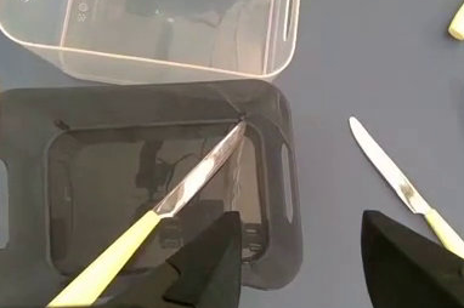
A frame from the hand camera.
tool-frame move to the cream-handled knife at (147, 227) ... 91 mm to the left, 80 mm down, 152 mm forward
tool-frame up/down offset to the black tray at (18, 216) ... 85 mm down
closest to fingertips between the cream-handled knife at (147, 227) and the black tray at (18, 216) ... cream-handled knife
